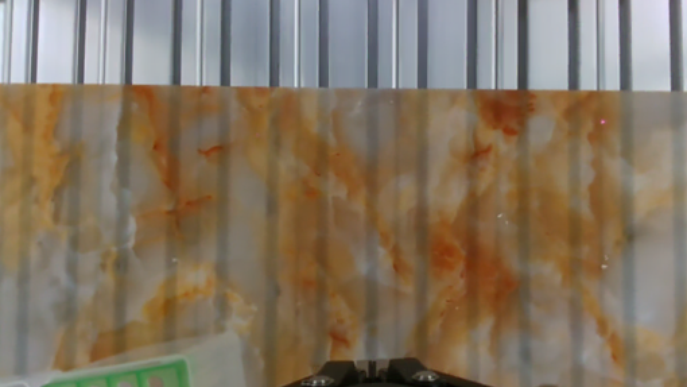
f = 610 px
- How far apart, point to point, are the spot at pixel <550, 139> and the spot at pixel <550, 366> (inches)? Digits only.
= 7.0
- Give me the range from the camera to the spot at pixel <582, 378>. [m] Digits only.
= 0.464
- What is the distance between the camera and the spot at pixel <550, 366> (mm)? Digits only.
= 467
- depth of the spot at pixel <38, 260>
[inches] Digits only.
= 20.1
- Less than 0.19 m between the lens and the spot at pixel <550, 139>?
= no
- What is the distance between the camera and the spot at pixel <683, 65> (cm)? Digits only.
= 47.6
